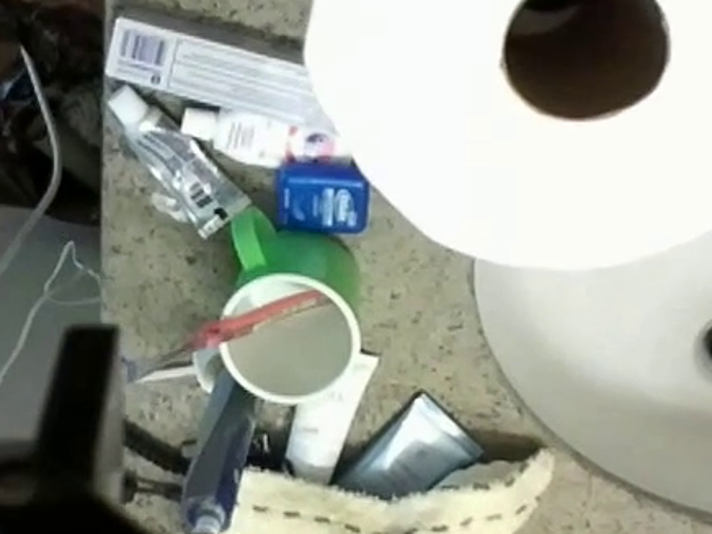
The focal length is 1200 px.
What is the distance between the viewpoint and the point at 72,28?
4.168 ft

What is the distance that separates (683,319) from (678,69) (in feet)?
1.896

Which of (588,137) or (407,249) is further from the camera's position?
(407,249)

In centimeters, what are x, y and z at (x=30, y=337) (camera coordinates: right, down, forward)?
(-28.3, 6.1, 101.7)

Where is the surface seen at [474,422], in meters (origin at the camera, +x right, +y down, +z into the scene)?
(0.071, 0.095, 0.757)

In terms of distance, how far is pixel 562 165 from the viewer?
1.104 feet

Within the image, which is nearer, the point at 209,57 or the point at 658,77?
the point at 658,77

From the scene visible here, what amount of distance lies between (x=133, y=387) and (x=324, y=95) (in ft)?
1.500

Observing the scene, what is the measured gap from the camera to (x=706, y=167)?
13.24 inches

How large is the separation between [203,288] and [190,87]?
0.441 feet

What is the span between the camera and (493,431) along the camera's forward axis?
759 millimetres

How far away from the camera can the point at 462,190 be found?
33.9 centimetres

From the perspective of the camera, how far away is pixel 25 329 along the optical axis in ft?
3.381

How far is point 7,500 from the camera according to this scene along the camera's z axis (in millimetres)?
110

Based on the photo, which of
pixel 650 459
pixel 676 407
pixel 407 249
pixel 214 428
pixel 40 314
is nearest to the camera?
pixel 214 428

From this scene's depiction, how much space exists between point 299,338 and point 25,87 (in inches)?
29.96

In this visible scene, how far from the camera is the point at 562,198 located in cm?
34.0

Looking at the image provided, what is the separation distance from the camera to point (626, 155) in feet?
1.102

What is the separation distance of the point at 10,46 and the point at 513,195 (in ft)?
3.497

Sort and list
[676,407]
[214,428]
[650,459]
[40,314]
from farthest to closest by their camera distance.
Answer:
1. [40,314]
2. [676,407]
3. [650,459]
4. [214,428]

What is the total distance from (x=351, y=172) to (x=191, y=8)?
0.129 m

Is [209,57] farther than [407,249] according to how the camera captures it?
No

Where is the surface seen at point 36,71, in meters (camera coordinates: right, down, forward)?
(-0.353, -0.217, 1.290)
